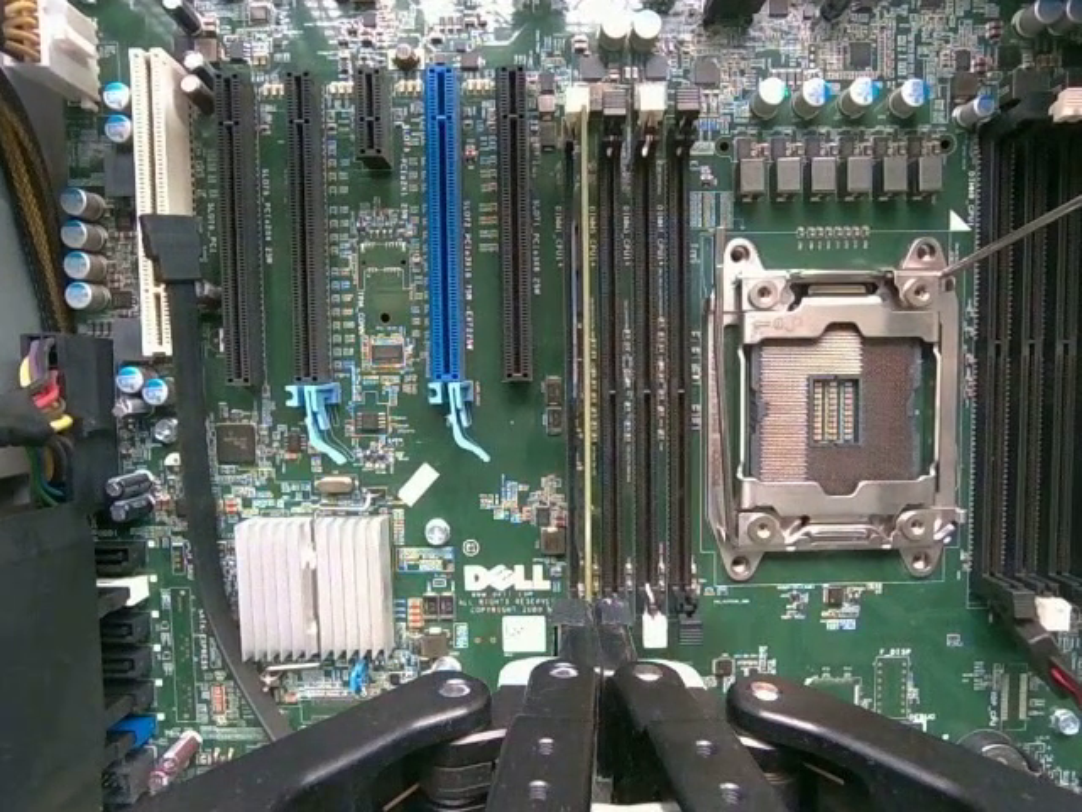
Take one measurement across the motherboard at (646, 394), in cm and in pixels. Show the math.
Physical size: about 26.5 cm
Endpoints: (115, 394), (986, 394)
Apparent size = 986 - 115 = 871 px
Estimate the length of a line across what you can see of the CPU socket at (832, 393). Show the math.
Physical size: about 8.3 cm
Endpoints: (831, 272), (834, 549)
Apparent size = sqrt((834 - 831)^2 + (549 - 272)^2) = 277 px
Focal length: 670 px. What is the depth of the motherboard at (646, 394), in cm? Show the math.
Depth = focal length * physical size / apparent size = 670 * 26.5 / 871 = 20.4 cm
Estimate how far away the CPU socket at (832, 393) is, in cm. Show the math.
Depth = focal length * physical size / apparent size = 670 * 8.3 / 277 = 20.1 cm
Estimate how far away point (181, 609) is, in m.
0.208
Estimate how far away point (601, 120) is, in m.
0.191
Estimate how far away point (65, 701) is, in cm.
17.0
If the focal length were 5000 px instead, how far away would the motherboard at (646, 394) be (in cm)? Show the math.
Depth = focal length * physical size / apparent size = 5000 * 26.5 / 871 = 152.1 cm
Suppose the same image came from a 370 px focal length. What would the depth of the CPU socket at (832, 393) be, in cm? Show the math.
Depth = focal length * physical size / apparent size = 370 * 8.3 / 277 = 11.1 cm
